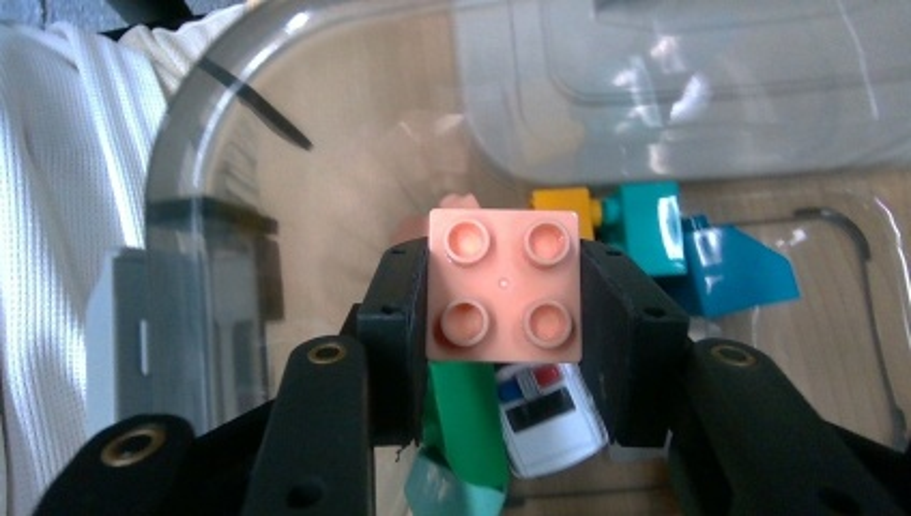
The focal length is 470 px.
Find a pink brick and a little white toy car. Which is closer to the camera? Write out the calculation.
Pink brick: pixel (503, 312), depth ≈ 10.5 cm
Little white toy car: pixel (555, 435), depth ≈ 14.5 cm
Compare the depths: 10.5 < 14.5
Answer: pink brick
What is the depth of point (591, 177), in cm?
18.9
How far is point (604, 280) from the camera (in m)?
0.087
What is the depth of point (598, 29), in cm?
19.5
